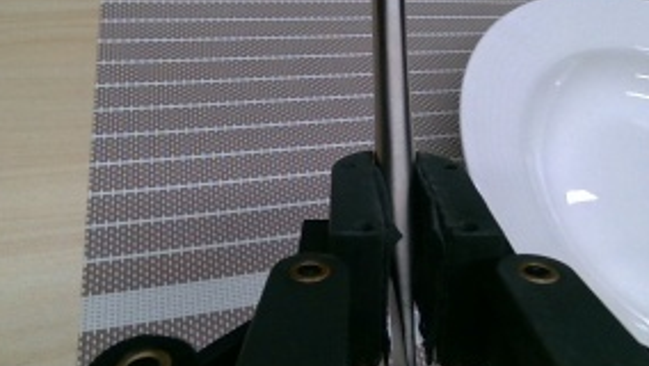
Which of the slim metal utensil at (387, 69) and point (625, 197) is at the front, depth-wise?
the slim metal utensil at (387, 69)
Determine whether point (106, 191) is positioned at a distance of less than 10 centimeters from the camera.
no
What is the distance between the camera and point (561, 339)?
5.7 centimeters
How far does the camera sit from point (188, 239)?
17.7 centimeters
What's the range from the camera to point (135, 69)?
21.3 centimeters
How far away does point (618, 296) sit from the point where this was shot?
17.7 centimeters
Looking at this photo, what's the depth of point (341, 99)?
22.0 centimeters
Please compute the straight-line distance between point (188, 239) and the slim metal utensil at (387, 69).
10.7 centimeters
